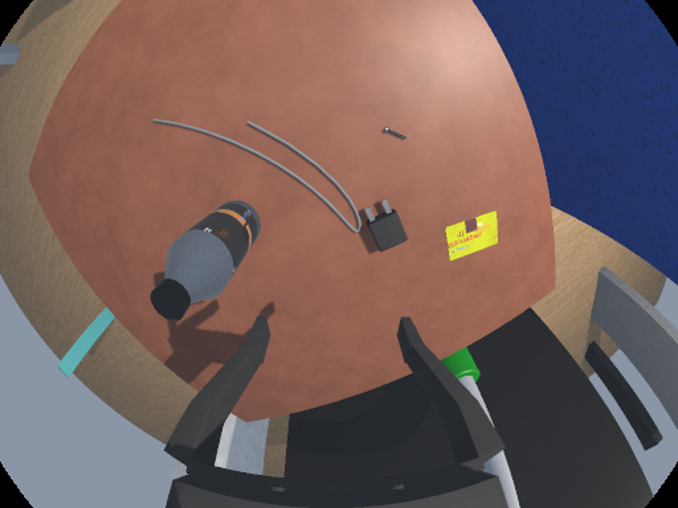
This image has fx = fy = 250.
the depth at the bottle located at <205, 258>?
Somewhere near 17.7cm.
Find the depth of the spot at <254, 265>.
It's 32.5cm away.
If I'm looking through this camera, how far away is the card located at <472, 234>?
31.4cm or so.
